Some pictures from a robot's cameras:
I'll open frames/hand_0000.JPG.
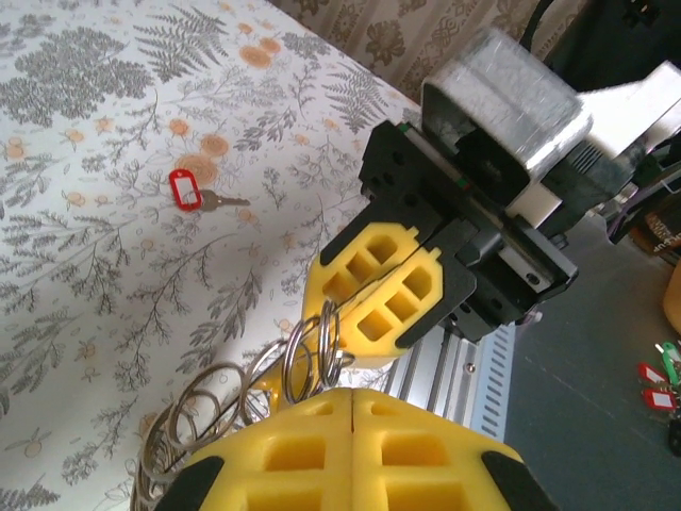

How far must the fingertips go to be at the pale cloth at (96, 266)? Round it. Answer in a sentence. The pale cloth at (96, 266) is 30 cm away.
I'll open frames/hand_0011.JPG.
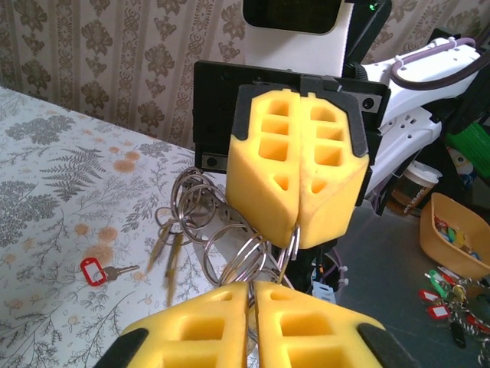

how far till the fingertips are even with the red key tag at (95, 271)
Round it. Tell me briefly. Looks like 25 cm.
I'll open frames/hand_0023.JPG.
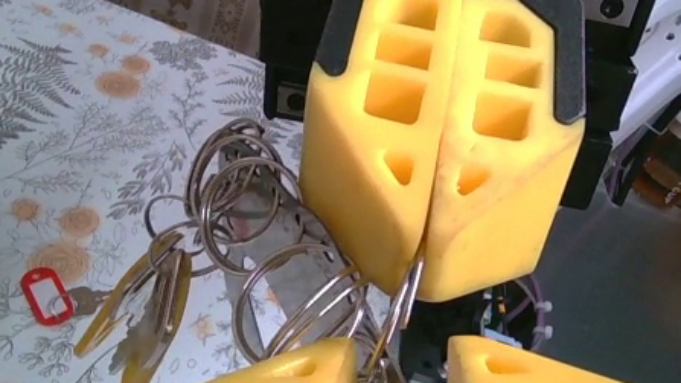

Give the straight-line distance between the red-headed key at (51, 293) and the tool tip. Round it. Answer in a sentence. The fingertips are 40 cm from the red-headed key at (51, 293).
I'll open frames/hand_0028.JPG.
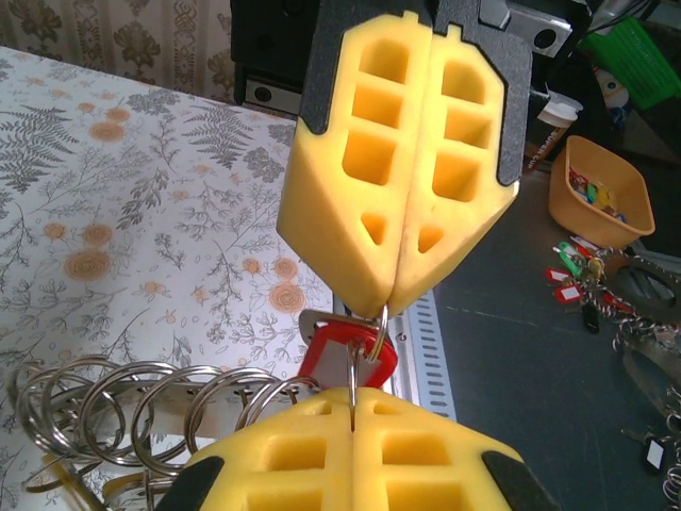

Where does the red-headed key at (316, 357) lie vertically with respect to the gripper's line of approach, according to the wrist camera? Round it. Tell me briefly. Looks like 2 cm up.
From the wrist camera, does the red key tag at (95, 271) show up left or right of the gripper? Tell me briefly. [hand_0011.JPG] Left, as far as I can tell.
